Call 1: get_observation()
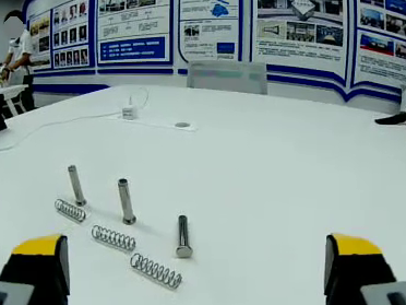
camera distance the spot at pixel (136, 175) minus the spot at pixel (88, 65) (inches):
-95.3
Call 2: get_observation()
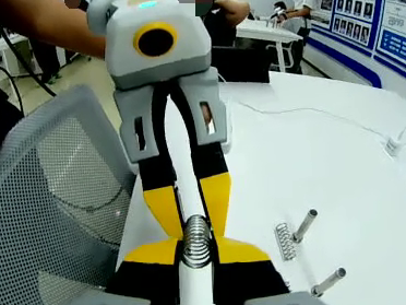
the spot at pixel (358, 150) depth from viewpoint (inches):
17.7
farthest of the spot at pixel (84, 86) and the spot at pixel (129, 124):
spot at pixel (84, 86)
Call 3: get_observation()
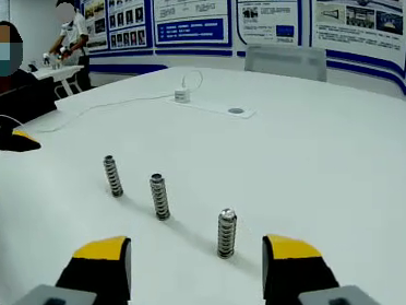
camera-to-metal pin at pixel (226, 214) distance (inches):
7.3
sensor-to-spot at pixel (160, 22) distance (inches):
104.1
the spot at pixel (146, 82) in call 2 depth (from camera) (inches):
6.5
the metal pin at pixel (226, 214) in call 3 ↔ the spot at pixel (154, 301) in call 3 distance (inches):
4.0
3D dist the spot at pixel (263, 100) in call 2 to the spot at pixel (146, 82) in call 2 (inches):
20.1
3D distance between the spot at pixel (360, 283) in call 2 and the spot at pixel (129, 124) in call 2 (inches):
13.1
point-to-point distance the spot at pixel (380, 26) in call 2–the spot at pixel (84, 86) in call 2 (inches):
123.9
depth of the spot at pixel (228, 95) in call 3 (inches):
27.9
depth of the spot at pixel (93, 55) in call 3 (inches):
152.3
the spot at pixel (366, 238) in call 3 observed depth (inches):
7.9
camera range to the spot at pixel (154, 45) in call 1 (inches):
92.4
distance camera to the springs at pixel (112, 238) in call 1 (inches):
9.0
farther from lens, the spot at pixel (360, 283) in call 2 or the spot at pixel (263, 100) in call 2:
spot at pixel (263, 100) in call 2
